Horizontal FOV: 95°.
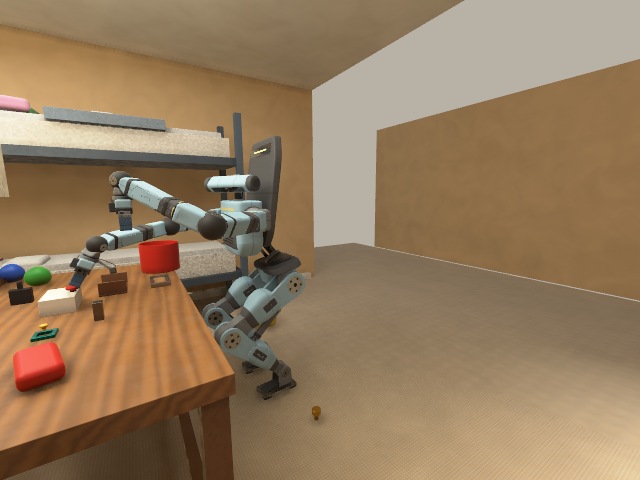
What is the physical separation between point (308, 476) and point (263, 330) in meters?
0.719

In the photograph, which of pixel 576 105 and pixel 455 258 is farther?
pixel 455 258

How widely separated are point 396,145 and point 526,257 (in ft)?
10.418

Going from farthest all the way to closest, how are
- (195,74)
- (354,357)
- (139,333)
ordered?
(195,74) → (354,357) → (139,333)

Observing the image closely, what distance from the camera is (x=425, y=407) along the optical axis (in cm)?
166.0

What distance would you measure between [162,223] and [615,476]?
7.824 ft

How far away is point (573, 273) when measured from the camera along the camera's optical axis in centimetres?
374.7

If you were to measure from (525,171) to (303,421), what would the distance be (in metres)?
4.355

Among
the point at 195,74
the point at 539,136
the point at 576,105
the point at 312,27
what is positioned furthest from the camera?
the point at 539,136

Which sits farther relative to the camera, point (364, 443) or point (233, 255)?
point (233, 255)

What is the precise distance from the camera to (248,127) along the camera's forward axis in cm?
356.5

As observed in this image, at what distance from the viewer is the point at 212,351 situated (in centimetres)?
87.0

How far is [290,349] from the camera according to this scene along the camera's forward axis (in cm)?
229.8

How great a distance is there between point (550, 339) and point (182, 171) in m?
3.864

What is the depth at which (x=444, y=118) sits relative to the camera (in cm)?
506.3

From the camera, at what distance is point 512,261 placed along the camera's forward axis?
14.257ft

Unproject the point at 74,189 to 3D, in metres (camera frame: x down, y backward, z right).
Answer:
(-0.477, -2.765, -2.321)

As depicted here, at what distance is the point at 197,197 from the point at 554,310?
4.026 m

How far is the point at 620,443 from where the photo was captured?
4.630ft

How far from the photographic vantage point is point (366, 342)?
2.397 metres

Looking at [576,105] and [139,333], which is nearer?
[139,333]

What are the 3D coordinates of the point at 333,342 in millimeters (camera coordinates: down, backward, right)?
(842, -2401, 111)

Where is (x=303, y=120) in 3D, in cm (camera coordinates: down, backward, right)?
(-161.3, -394.6, -22.3)
